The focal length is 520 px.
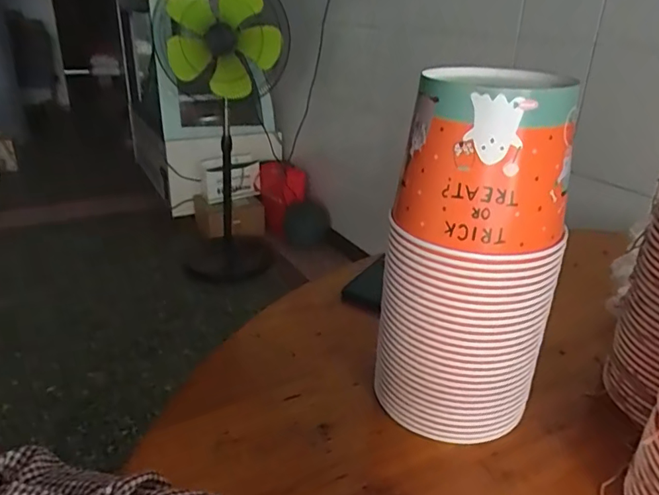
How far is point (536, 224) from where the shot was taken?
42.4 centimetres

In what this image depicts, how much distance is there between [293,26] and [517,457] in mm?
1715

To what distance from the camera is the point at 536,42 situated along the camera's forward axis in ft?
4.904

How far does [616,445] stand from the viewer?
1.699 ft

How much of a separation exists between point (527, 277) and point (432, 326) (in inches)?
3.87

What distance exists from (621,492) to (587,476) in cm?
2.9

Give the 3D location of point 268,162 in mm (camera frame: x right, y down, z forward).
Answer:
(-334, -464, 2821)

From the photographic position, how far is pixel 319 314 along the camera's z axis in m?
0.729

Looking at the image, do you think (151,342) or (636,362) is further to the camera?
(151,342)

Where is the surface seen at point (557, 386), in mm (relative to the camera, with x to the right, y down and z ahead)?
(261, 160, 592)

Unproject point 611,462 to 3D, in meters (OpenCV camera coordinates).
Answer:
(0.271, 0.207, 0.498)

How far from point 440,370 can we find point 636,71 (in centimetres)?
112.9

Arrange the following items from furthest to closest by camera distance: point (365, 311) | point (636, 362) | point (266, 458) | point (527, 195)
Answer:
point (365, 311) > point (636, 362) > point (266, 458) > point (527, 195)

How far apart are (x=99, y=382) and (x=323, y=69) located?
1.546 m

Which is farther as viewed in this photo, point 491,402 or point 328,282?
point 328,282

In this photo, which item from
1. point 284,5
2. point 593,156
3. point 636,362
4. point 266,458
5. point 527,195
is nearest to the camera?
point 527,195

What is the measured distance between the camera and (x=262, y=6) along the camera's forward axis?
5.297ft

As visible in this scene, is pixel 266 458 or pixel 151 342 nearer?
pixel 266 458

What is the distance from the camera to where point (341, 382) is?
0.592 metres

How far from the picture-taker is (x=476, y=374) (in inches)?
19.73

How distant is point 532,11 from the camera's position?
143.2 centimetres

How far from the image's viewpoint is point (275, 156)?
2.779 m

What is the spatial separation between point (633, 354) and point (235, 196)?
2.532 metres
